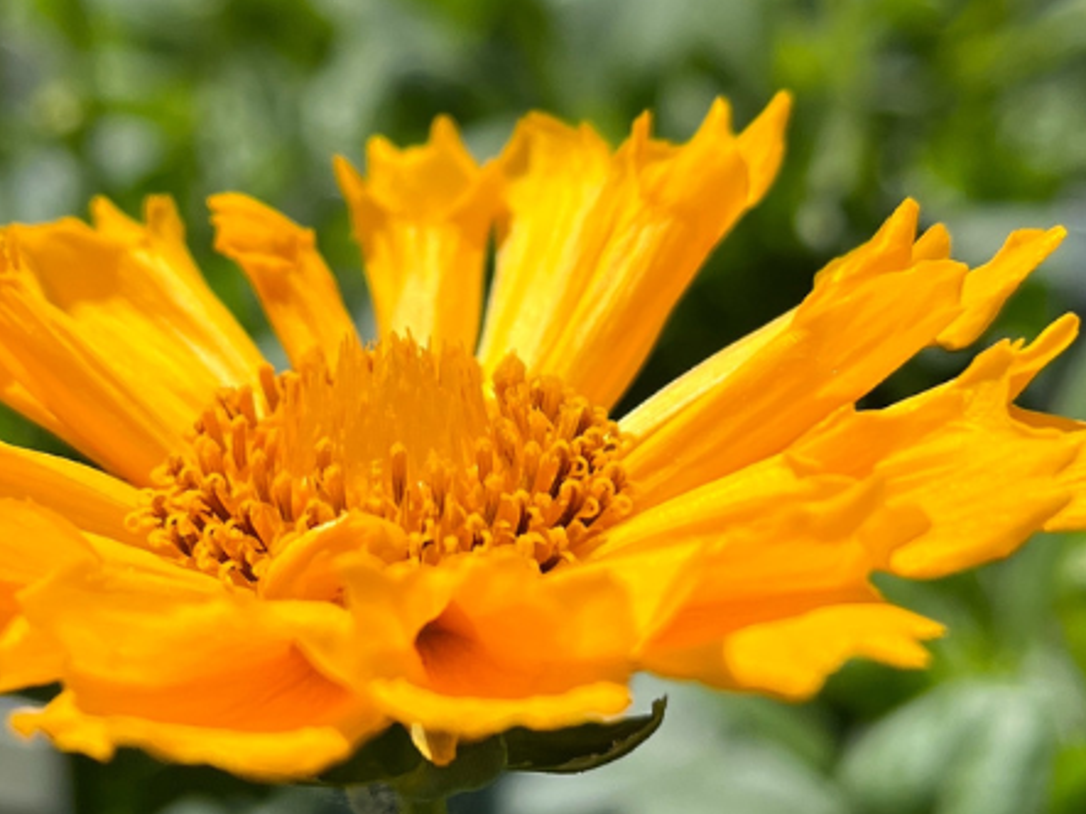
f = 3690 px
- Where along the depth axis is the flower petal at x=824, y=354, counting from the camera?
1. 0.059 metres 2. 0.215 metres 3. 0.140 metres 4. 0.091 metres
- 3
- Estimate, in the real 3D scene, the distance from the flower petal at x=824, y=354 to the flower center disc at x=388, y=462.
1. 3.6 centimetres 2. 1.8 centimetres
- 2
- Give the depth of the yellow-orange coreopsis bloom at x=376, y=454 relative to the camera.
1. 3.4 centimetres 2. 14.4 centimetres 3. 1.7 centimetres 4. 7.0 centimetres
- 2
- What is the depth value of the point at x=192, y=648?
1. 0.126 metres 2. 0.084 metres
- 1
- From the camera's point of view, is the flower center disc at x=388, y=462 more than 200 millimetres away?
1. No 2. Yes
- 1
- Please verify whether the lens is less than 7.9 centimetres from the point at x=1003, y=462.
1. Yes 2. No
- 2
